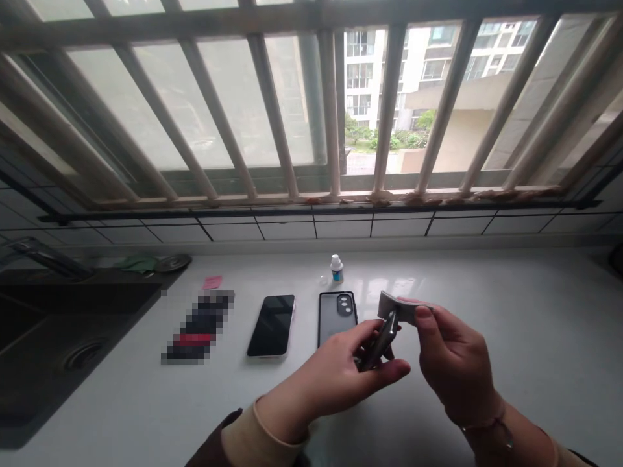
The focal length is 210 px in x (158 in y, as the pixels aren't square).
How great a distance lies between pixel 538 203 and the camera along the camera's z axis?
443mm

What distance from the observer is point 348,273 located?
555 mm

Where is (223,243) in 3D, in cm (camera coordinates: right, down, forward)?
(-25.1, 3.7, 62.8)

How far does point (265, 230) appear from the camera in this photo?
0.587 metres

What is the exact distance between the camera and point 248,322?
1.383 ft

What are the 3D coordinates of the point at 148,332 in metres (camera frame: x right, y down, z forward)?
(-0.312, 0.255, 0.434)

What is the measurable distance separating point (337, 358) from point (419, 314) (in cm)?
12.1

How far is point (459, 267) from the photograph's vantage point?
0.529 m

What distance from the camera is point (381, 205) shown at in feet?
1.591

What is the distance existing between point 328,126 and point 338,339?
468mm

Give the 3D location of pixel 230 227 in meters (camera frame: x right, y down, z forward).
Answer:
(-0.221, -0.022, 0.603)

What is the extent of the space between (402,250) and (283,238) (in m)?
0.352

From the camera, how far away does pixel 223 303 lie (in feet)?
1.528

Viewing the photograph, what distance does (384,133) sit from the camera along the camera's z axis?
1.251 ft

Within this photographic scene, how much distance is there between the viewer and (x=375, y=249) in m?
0.589

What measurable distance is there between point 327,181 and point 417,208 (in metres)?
0.235
